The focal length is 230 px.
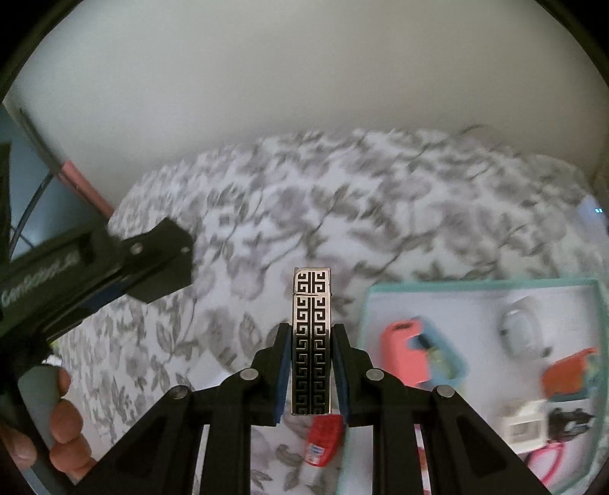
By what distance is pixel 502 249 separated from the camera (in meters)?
0.192

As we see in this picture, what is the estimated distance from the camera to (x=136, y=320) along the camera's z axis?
1.003 feet

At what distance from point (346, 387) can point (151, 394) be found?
30.8 cm

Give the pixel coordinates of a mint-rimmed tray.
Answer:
(476,284)

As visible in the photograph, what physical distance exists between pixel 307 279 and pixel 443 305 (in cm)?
14.1

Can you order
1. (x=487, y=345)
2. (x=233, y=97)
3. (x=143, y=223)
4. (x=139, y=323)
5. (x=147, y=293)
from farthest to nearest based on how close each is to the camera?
(x=143, y=223) > (x=233, y=97) > (x=139, y=323) > (x=487, y=345) > (x=147, y=293)

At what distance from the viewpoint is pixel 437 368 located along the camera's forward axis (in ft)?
0.496

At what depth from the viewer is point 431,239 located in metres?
0.223

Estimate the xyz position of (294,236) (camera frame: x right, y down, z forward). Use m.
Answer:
(-0.018, -0.038, 0.281)

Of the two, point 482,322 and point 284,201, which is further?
point 284,201

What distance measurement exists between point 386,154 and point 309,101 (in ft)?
0.646

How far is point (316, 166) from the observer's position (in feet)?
1.112

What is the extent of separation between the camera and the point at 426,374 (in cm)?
14.8

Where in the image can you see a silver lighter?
[311, 343]

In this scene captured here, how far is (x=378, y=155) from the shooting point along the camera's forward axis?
31.2cm

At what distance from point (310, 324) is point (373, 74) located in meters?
0.409

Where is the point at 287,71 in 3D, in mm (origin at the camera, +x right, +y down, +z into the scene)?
(-40, -365, 318)

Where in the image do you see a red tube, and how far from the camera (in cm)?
[322,442], 15.2 cm

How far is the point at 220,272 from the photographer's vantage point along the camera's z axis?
290 millimetres

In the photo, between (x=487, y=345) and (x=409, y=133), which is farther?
(x=409, y=133)
